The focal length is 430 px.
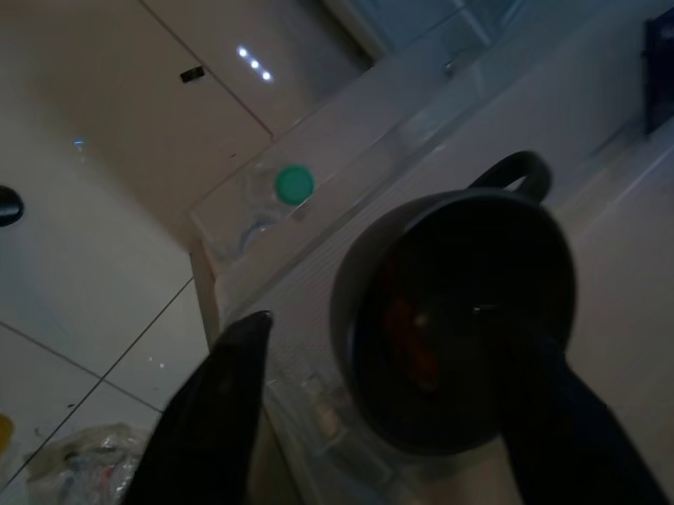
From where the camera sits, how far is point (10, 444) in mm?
591

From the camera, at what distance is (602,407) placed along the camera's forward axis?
72 millimetres

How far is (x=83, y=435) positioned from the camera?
2.043ft

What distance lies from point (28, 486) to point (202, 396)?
75.0 cm

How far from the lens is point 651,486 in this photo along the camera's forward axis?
66 mm

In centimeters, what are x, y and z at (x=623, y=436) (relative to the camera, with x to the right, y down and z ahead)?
(4.6, 3.1, 6.9)

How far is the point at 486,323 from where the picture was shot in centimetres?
9.5

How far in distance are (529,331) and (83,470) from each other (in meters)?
0.752

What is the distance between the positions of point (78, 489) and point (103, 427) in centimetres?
9.5

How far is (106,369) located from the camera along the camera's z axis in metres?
0.620

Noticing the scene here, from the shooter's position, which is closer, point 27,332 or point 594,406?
point 594,406

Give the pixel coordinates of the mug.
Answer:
[452,316]

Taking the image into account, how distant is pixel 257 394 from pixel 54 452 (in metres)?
0.710

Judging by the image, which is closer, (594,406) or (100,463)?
(594,406)

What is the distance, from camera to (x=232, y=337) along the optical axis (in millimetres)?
92

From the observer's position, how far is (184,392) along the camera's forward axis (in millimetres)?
78

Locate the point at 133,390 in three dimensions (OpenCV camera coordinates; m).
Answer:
(-0.311, 0.219, 0.638)
